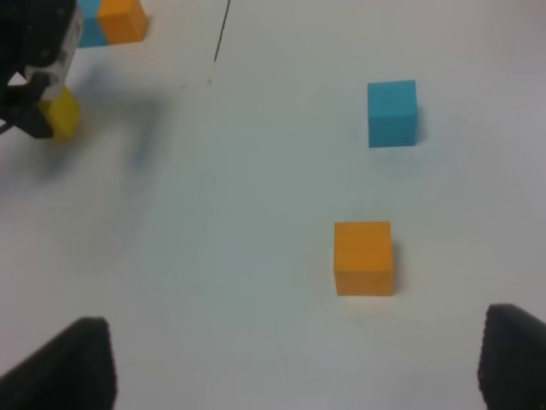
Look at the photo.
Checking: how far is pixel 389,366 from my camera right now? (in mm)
roughly 343 millimeters
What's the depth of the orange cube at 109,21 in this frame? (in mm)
roughly 580 millimeters
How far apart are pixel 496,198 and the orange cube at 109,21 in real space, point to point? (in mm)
roughly 441 millimeters
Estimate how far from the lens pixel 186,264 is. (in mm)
roughly 409 millimeters
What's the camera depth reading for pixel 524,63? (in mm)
roughly 501 millimeters
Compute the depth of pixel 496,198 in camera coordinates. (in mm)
roughly 413 millimeters
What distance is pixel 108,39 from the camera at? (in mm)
roughly 598 millimeters
